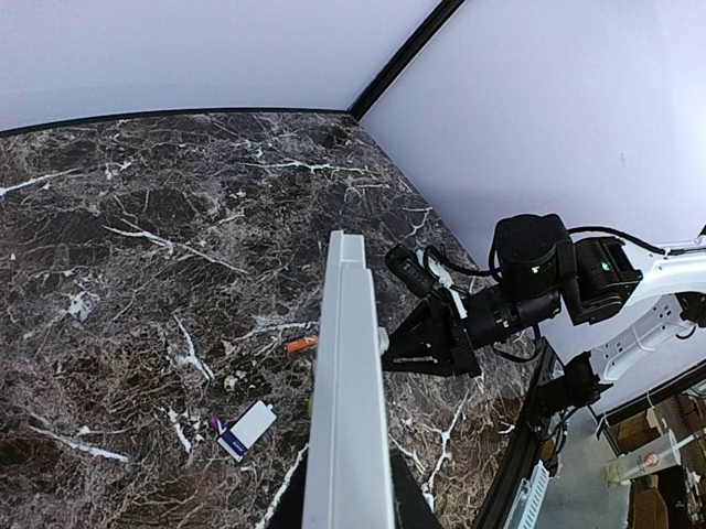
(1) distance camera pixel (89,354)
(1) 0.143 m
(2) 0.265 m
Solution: 2
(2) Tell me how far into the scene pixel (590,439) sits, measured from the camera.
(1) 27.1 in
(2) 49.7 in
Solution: 1
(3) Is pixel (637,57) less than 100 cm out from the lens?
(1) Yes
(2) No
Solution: 1
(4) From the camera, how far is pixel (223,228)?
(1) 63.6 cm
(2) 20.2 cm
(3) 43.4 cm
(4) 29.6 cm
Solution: 3
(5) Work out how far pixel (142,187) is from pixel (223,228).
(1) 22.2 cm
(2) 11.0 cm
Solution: 2
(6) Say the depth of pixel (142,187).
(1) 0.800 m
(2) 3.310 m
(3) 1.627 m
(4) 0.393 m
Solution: 4
